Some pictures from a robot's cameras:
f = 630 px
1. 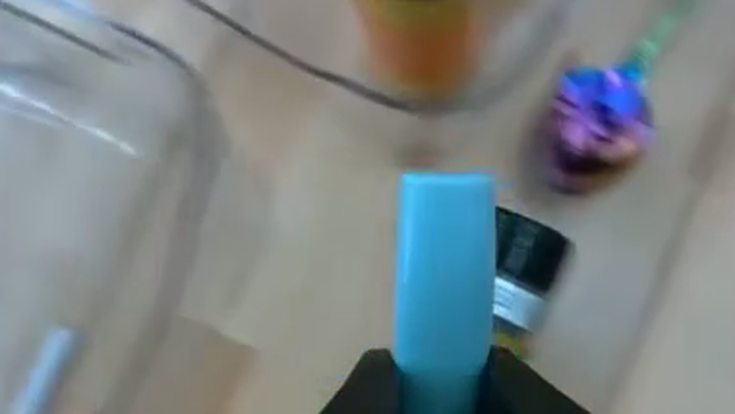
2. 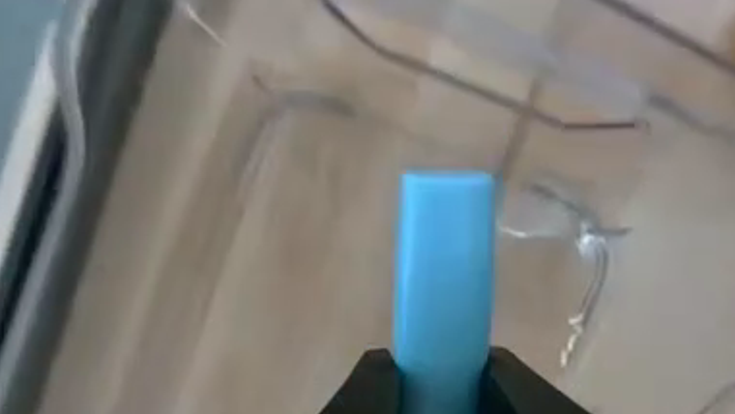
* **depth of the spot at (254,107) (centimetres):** 23.8
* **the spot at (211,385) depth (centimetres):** 23.9
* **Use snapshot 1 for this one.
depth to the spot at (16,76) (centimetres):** 28.8
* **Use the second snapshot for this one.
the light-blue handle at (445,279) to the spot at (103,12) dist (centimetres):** 19.1
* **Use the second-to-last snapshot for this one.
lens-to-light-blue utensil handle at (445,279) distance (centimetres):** 9.3
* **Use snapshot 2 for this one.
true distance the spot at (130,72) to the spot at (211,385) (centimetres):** 12.2
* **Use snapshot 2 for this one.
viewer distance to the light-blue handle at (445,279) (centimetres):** 9.2
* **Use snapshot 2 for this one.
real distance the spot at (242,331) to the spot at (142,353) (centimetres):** 4.1
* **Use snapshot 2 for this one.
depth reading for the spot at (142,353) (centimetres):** 24.1
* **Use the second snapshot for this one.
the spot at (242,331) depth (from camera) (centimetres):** 23.8
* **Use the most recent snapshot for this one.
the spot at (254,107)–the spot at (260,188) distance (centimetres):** 3.0
